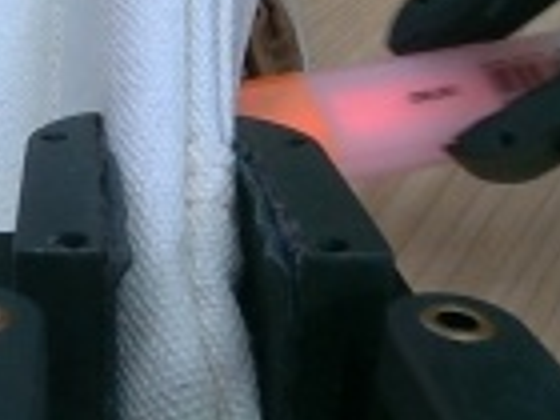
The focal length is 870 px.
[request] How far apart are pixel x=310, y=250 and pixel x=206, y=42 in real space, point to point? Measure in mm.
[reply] 46 mm
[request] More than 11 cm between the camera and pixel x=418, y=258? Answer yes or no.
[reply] yes
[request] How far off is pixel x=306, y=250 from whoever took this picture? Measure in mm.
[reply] 84 mm
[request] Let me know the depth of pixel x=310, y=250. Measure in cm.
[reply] 8.4 cm
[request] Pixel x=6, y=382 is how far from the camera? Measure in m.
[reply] 0.066 m
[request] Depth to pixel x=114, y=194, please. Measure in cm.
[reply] 10.2 cm
